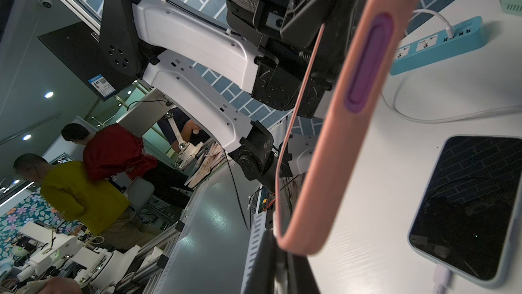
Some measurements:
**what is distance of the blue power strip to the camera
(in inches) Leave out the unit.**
14.6

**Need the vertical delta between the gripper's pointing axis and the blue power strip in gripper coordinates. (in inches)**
1.3 up

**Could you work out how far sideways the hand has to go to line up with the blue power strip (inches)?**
11.5 right

